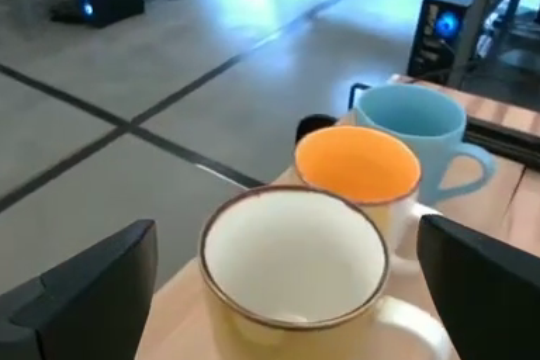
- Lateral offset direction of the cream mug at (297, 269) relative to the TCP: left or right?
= right
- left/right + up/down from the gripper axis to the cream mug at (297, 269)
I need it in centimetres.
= right by 2 / down by 7
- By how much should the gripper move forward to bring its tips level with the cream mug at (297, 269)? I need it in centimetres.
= 10
